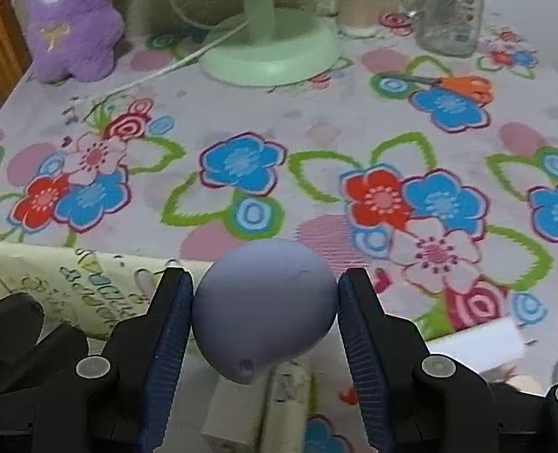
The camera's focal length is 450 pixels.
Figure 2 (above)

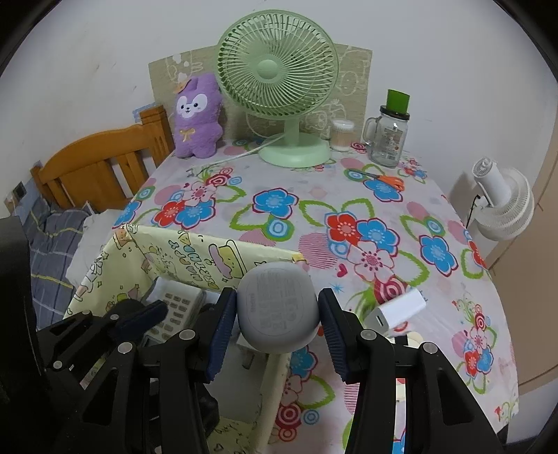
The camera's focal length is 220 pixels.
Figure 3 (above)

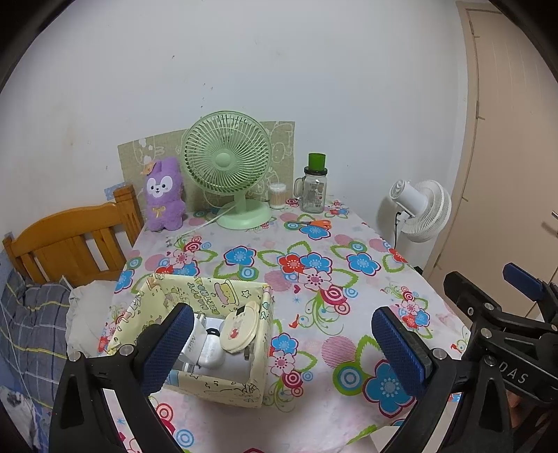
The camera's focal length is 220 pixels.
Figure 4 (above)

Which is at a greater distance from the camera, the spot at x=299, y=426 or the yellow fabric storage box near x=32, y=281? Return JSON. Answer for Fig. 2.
{"value": "yellow fabric storage box near x=32, y=281"}

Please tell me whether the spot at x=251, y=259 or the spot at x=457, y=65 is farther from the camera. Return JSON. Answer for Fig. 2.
{"value": "spot at x=457, y=65"}

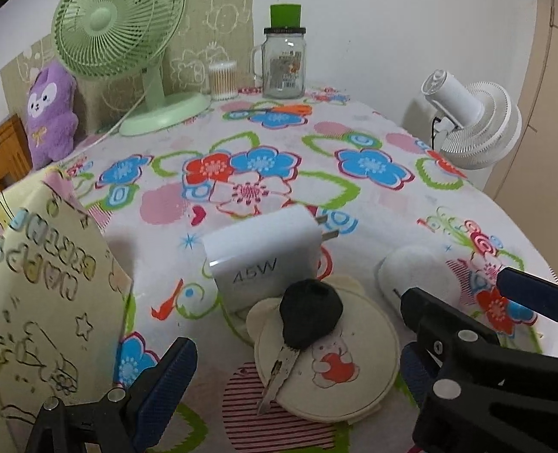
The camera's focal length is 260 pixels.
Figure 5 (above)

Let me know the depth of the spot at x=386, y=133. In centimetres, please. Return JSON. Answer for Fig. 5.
{"value_cm": 32.6}

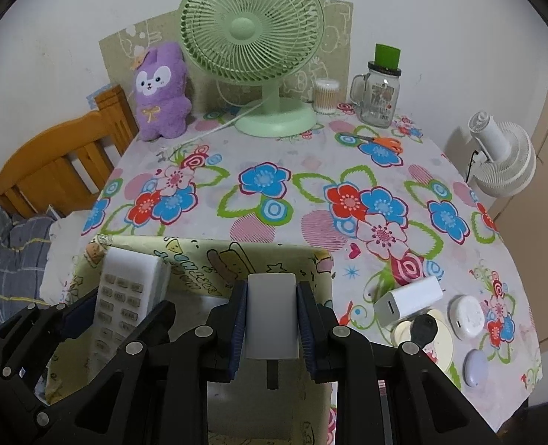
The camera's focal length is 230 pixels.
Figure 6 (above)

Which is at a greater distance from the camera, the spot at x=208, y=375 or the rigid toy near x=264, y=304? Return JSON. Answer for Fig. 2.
{"value": "spot at x=208, y=375"}

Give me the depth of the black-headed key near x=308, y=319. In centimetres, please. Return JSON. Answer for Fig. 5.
{"value_cm": 12.0}

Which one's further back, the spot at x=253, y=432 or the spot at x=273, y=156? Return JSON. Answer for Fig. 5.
{"value": "spot at x=273, y=156"}

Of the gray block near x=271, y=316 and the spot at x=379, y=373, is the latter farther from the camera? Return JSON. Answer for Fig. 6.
{"value": false}

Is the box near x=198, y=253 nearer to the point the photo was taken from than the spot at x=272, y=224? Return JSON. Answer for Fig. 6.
{"value": true}

